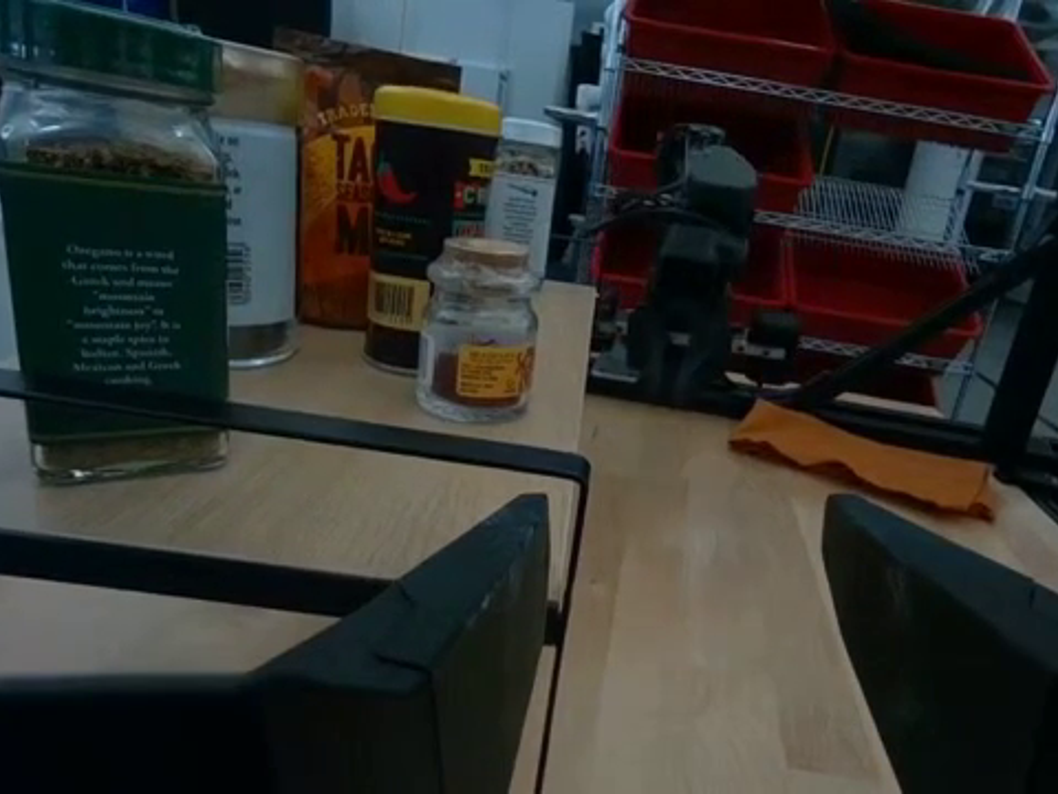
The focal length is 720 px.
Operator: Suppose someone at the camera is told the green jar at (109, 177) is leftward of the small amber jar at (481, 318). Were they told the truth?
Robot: yes
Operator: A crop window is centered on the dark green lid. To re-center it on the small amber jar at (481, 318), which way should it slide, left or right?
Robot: right
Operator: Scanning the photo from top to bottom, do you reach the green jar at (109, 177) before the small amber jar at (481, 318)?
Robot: yes
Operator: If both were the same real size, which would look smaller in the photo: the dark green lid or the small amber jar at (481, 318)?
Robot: the small amber jar
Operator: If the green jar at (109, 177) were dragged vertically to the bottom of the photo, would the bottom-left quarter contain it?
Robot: yes
